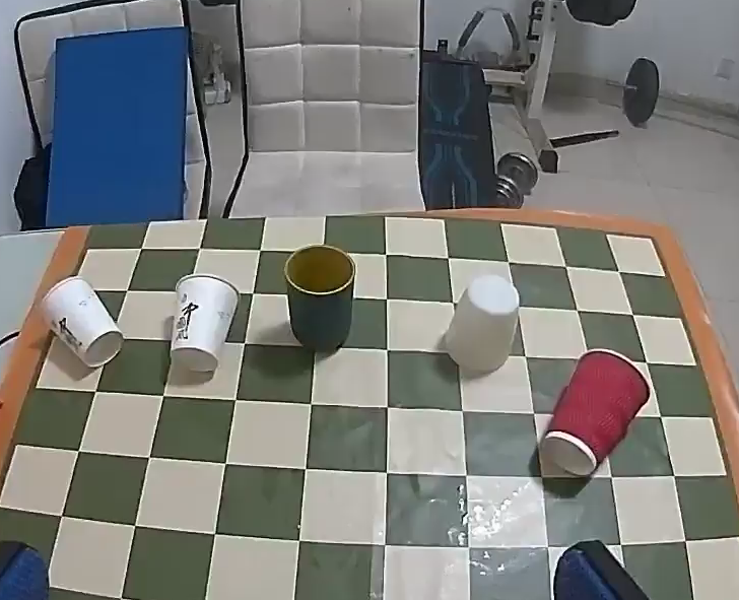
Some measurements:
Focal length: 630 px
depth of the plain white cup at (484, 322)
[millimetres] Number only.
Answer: 625
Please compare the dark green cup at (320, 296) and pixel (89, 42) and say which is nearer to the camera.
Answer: dark green cup at (320, 296)
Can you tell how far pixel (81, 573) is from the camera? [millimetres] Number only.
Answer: 494
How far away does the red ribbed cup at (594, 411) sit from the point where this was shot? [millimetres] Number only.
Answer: 572
